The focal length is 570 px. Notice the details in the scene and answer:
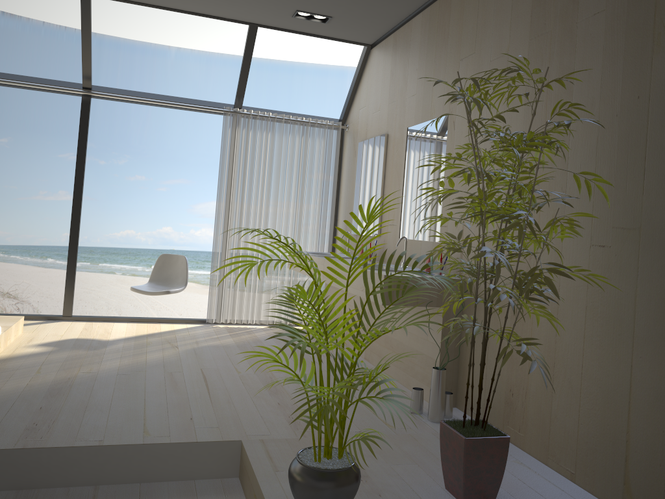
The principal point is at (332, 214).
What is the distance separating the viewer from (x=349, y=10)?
4.57 m

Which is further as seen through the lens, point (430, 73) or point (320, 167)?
point (320, 167)

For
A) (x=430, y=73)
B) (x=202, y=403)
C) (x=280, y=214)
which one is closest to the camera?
(x=202, y=403)

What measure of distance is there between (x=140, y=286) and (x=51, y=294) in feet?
35.8

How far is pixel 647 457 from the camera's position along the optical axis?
84.8 inches

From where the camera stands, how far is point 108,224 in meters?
14.9

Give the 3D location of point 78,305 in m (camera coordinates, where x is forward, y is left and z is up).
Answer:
(14.63, 6.45, -2.31)

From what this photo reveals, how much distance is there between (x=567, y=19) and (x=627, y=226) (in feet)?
3.58

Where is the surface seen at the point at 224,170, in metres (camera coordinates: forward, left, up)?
(5.49, 1.03, 0.42)

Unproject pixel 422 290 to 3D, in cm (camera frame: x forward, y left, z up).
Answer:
(340, -53, -44)

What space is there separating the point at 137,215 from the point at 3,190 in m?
3.11

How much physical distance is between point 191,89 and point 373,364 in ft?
41.6

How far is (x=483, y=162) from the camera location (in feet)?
7.77

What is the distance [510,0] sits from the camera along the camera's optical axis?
10.7 ft

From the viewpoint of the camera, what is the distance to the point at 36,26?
14.0 metres

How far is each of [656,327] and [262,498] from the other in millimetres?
1619

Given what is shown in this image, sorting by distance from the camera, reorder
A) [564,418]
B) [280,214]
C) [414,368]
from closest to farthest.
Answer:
[564,418]
[414,368]
[280,214]

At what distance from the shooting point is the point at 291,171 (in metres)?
5.71

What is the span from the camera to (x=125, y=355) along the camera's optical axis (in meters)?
4.12

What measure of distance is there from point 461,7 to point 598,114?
1.60 m

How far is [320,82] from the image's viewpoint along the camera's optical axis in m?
15.9

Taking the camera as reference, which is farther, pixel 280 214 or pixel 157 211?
pixel 157 211

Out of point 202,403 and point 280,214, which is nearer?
point 202,403
